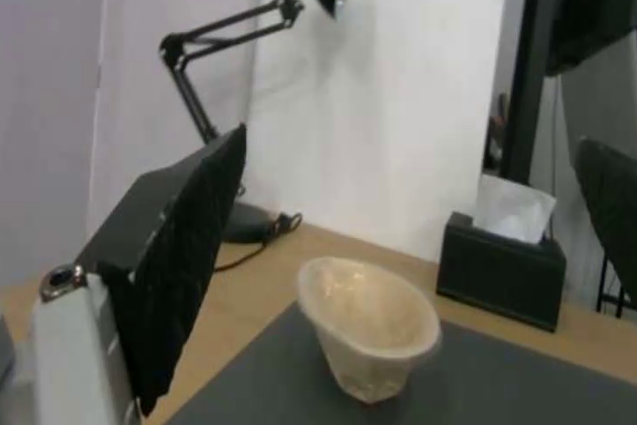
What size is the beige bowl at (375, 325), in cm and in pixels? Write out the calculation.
Physical span ≈ 17.1 cm
Edge pixels: (343, 259), (404, 384)
Apparent span = √((404 − 343)² + (384 − 259)²) = 139 px
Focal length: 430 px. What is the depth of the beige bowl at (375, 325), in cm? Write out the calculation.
Depth = focal length × physical span ÷ apparent span = 430 × 17.1 ÷ 139 = 52.9 cm
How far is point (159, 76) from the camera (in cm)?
102.2
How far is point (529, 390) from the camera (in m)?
0.54
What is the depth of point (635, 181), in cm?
10.5
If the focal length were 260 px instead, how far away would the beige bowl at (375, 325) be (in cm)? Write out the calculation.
Depth = focal length × physical span ÷ apparent span = 260 × 17.1 ÷ 139 = 32.0 cm
